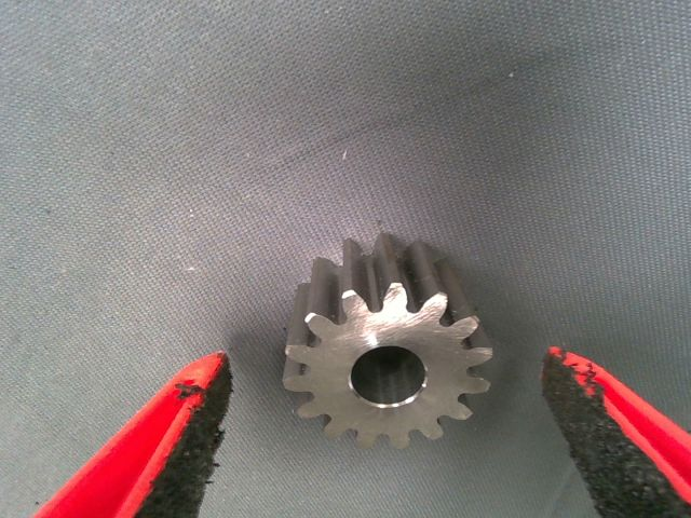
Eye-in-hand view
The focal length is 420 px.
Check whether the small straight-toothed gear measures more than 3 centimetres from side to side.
Yep
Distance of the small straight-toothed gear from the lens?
9.6 centimetres
